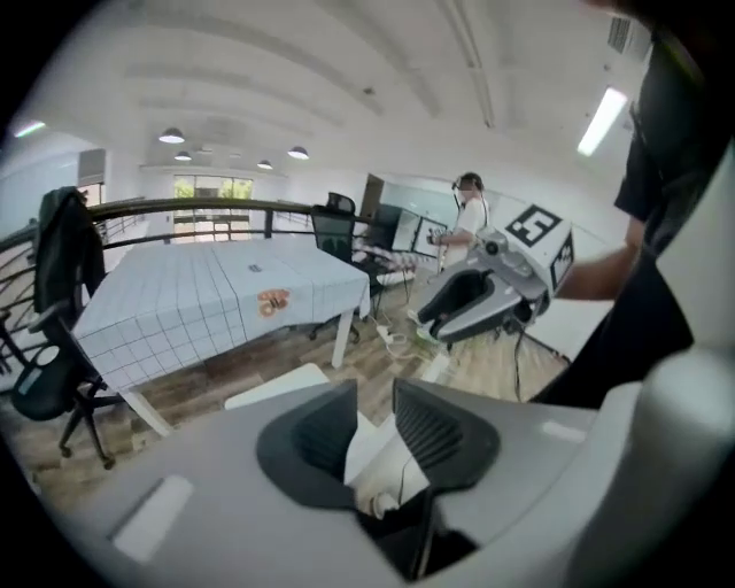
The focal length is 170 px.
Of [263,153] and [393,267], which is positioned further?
[263,153]

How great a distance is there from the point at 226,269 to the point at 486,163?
3.917 metres

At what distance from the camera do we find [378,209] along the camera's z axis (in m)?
1.798

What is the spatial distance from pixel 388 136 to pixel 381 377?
15.412ft

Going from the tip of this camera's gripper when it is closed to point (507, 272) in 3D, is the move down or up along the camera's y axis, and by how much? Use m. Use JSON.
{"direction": "up", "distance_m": 0.077}

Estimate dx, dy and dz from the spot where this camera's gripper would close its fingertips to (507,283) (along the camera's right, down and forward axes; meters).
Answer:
(0.141, -0.065, 0.053)

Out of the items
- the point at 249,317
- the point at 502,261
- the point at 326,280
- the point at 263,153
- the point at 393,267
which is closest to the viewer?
the point at 502,261

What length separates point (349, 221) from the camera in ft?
5.127

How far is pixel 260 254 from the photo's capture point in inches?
32.14

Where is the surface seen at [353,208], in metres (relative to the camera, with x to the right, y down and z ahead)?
(-0.169, -0.787, 1.499)

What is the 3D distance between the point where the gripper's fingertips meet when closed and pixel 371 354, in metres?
1.387

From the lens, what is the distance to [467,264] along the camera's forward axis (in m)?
0.210

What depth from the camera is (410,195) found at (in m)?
4.475

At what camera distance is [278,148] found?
4.363 metres

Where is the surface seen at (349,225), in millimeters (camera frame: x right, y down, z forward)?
(-207, -648, 1579)

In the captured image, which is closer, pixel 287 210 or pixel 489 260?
pixel 489 260

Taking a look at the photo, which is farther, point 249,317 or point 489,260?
point 249,317

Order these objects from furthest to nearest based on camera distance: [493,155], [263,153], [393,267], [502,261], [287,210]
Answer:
[263,153], [493,155], [393,267], [287,210], [502,261]

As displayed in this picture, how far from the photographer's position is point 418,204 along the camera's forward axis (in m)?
4.430

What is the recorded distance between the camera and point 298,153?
3.242m

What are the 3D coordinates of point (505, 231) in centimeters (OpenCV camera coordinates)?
(16.1, -7.4, 17.0)

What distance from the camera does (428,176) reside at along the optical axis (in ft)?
9.919

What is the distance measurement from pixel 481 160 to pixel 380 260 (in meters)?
2.962

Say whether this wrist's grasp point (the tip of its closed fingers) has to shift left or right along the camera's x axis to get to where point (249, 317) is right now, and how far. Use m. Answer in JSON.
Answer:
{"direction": "left", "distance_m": 0.427}

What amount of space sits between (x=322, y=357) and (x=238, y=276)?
889mm

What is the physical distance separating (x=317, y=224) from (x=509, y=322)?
143.0 cm

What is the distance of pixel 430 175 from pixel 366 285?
10.963 feet
